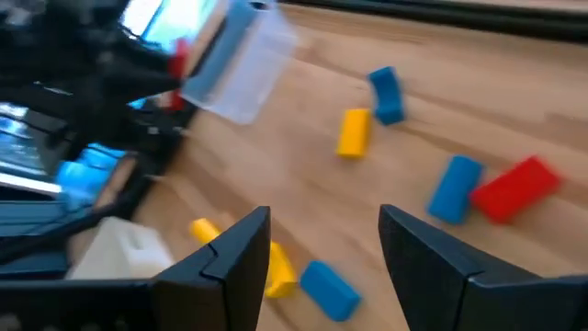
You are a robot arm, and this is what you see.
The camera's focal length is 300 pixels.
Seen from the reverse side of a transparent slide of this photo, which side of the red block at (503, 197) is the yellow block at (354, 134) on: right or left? right
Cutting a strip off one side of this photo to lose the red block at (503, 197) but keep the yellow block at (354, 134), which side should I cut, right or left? right
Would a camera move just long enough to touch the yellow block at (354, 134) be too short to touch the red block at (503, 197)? no
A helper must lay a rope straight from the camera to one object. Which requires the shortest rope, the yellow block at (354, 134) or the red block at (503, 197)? the red block
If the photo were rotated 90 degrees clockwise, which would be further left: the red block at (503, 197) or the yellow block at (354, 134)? the red block
